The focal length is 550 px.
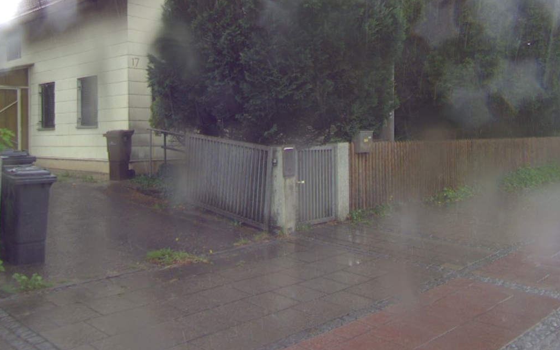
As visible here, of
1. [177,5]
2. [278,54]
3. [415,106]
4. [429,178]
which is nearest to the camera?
[278,54]

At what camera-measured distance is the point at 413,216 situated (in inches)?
371

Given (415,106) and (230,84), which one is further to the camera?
(415,106)

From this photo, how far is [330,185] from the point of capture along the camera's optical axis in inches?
311

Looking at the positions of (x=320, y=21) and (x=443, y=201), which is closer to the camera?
(x=320, y=21)

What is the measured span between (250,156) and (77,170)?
16.8 feet

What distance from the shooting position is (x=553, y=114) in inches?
679

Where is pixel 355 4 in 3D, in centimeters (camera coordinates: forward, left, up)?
(773, -103, 227)

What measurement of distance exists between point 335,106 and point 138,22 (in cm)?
513

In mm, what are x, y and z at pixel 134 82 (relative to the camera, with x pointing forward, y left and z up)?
(11006, 3004, 1837)

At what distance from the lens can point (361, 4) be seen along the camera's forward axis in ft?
26.0

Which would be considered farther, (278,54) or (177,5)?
(177,5)

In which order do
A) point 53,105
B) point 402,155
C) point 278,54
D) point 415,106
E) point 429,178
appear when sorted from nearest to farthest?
point 278,54
point 402,155
point 429,178
point 53,105
point 415,106

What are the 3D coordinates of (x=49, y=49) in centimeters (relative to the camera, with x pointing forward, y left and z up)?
(1280, 573, 300)

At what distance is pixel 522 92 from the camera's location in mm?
13646

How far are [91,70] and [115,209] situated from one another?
16.7 feet

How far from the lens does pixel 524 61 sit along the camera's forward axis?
16.0 meters

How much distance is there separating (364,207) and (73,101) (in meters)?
7.37

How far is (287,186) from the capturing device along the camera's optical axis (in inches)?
277

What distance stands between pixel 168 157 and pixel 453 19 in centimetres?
880

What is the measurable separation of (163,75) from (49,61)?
597cm

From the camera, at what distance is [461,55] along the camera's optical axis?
1550cm

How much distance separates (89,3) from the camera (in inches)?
458
